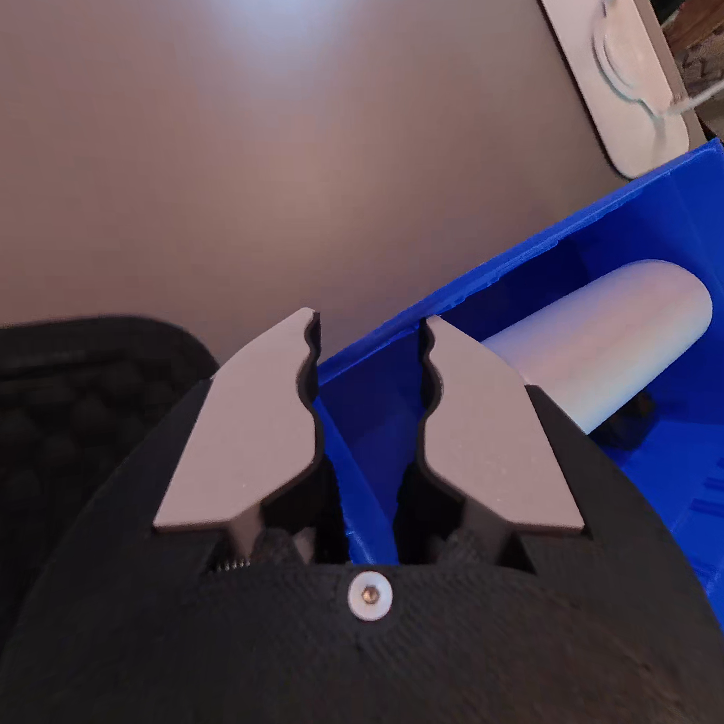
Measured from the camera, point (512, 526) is 6.4cm away.
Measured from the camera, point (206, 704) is 4.4cm away.
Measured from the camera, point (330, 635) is 4.9cm away.
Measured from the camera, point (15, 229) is 15.9cm away.
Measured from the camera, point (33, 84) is 16.5cm away.
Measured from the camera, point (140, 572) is 5.8cm away.
